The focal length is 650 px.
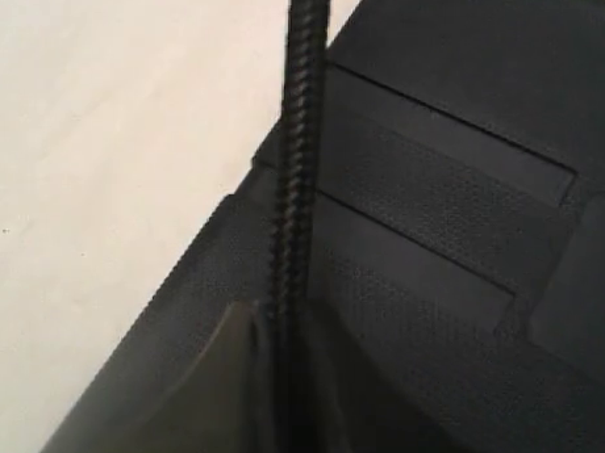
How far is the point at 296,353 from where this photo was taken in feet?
0.32

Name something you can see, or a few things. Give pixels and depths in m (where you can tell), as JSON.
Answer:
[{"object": "case", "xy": [463, 183], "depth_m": 0.165}, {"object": "cord", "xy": [297, 118]}]

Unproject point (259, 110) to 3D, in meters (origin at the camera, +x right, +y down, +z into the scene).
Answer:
(-0.018, -0.048, 0.269)

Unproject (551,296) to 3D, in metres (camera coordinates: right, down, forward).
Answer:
(0.058, 0.016, 0.152)

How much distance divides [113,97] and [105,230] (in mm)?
64

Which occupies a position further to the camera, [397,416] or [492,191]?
[492,191]

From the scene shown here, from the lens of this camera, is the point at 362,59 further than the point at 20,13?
No

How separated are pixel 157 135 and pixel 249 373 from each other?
19.8cm

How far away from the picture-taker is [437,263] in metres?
0.16

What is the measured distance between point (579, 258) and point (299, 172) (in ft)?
0.24

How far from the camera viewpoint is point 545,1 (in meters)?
0.18

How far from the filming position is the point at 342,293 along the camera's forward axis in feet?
0.52

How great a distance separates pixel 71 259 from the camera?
25.1 cm

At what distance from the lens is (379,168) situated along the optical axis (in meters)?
0.17

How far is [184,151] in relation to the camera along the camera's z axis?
0.27 meters

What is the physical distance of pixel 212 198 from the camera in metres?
0.25

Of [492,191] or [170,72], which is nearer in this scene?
[492,191]
